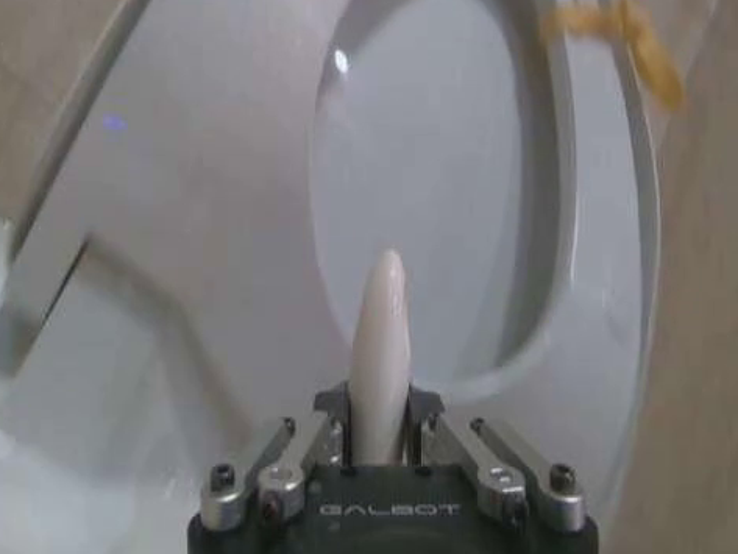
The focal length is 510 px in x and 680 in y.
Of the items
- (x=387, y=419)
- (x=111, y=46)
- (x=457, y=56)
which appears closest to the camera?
(x=387, y=419)

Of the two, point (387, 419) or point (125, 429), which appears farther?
point (125, 429)

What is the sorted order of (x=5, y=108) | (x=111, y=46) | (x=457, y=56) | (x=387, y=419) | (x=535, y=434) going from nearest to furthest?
(x=387, y=419) < (x=111, y=46) < (x=535, y=434) < (x=457, y=56) < (x=5, y=108)

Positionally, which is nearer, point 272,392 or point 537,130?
point 272,392

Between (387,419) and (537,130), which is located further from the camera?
(537,130)

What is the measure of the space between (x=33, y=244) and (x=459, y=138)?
11.86 inches

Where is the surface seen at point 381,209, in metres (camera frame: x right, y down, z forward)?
(0.008, -0.037, 0.371)

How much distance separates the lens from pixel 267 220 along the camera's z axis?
0.276 m

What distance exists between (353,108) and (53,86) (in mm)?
371

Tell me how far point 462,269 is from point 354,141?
0.370ft

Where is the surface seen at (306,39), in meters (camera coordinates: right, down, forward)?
(-0.036, -0.100, 0.282)

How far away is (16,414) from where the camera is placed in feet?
0.870

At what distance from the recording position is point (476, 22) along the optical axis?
43.5 centimetres

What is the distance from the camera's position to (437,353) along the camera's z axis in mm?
378

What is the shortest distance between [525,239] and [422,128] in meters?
0.105

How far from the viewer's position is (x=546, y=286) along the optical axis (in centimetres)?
37.6

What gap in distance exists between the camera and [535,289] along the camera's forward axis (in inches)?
15.04

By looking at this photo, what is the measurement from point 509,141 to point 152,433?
0.323 m

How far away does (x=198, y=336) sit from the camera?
0.939 ft

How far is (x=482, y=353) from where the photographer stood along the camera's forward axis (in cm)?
38.6

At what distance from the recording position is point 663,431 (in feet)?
2.192

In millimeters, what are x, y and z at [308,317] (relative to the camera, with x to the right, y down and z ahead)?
(-36, 17, 290)

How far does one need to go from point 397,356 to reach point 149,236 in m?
0.160
